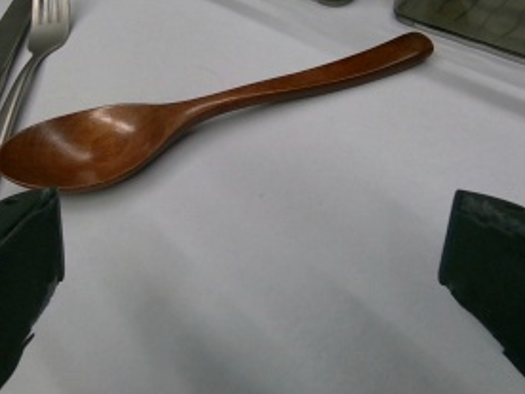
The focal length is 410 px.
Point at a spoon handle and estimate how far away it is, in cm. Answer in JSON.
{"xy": [400, 52], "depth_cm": 17.1}
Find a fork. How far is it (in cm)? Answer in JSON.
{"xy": [48, 35], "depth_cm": 23.0}
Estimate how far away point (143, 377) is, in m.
0.116
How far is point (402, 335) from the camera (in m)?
0.111
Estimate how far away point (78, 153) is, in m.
0.157
